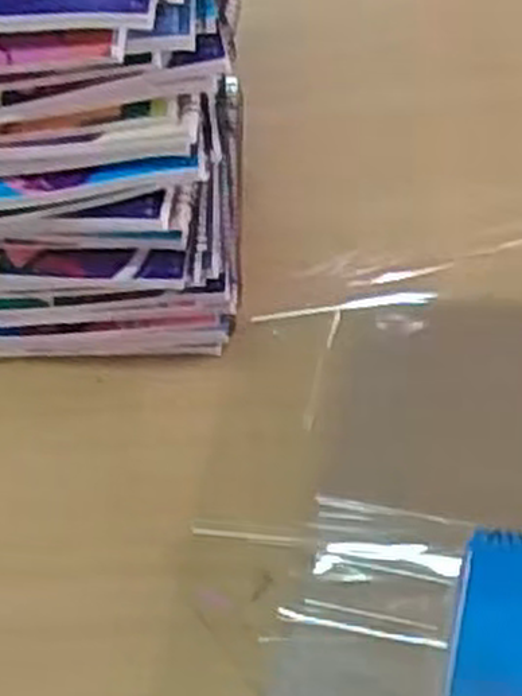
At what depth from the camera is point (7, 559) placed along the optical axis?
0.629 metres

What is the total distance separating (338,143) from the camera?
808mm

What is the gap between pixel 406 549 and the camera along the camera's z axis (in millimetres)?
591

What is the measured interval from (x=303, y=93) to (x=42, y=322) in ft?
0.967

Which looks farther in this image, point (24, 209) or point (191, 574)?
point (191, 574)

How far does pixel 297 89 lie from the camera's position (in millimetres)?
838

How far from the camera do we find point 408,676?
57.0 cm

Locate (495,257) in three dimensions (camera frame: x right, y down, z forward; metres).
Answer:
(0.164, -0.062, 0.742)

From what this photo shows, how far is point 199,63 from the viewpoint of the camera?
50.1cm

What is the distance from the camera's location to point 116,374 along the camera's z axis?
0.700m

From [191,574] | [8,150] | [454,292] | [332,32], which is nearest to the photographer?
[8,150]

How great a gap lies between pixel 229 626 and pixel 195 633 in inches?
0.77

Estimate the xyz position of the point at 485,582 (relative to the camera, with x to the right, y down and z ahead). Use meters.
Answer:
(0.116, 0.121, 0.534)

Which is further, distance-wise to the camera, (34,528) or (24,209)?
(34,528)

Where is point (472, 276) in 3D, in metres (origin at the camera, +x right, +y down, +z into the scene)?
(0.146, -0.048, 0.733)

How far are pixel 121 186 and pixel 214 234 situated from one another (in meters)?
0.108

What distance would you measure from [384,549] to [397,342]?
164mm

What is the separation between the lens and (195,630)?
592mm

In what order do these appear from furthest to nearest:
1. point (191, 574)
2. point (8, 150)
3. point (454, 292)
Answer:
point (454, 292)
point (191, 574)
point (8, 150)

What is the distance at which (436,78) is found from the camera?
0.844 m

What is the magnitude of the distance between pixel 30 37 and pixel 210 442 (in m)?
0.273

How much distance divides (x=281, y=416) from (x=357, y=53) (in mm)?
343
